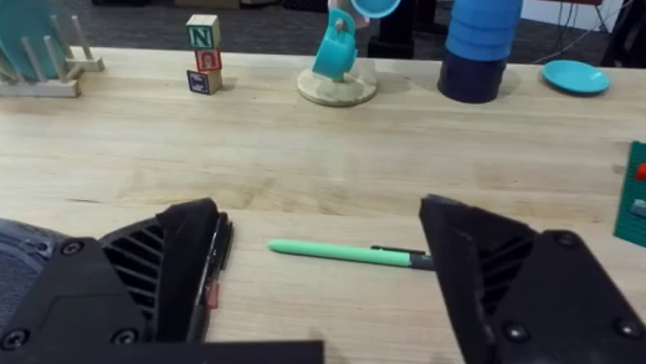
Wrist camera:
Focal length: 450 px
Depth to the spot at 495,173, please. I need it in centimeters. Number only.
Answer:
45.1
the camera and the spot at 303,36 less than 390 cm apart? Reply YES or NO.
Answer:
YES.
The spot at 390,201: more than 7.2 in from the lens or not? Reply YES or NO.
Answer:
YES.
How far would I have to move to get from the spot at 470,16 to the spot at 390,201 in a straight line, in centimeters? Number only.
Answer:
23.4
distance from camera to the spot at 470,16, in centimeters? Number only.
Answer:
49.4
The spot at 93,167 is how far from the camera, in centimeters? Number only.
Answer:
44.7
